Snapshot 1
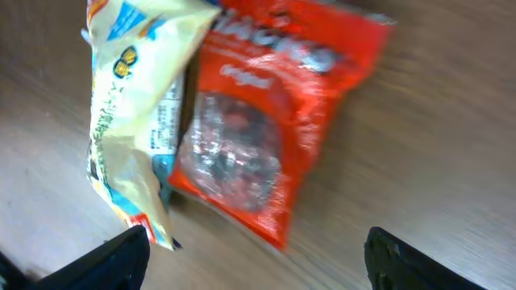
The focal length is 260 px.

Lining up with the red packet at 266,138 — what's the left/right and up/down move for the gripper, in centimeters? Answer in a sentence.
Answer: Correction is 0.6cm to the right and 0.5cm up.
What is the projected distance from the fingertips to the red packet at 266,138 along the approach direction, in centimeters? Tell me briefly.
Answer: Approximately 8.1cm.
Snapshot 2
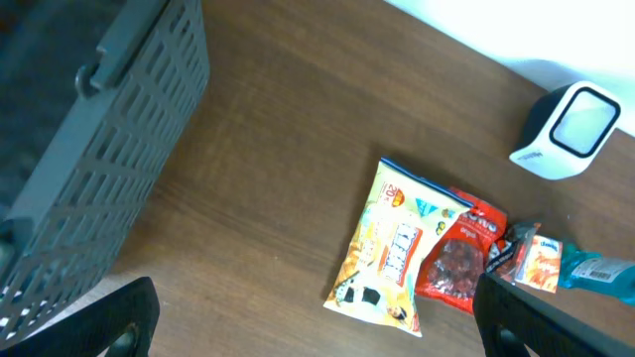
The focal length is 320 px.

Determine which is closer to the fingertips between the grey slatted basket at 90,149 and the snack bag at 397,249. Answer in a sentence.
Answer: The grey slatted basket is nearer.
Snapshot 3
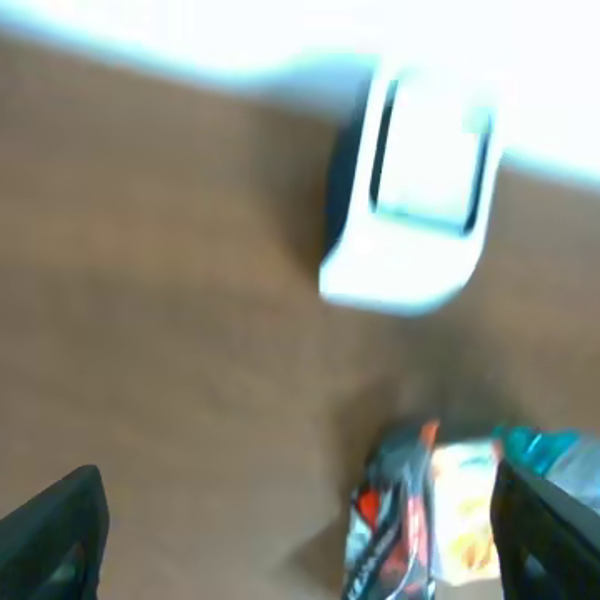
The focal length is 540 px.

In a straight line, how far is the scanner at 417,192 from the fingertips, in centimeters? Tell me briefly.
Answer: About 25.0cm from the scanner at 417,192.
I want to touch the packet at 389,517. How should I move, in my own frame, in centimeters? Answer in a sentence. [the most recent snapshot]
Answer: That's 4.8cm to the right, 17.0cm down and 14.8cm forward.
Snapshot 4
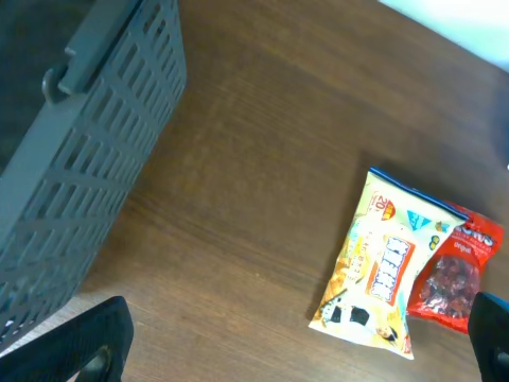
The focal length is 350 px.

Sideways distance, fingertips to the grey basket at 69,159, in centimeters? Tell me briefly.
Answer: About 16.1cm to the left.
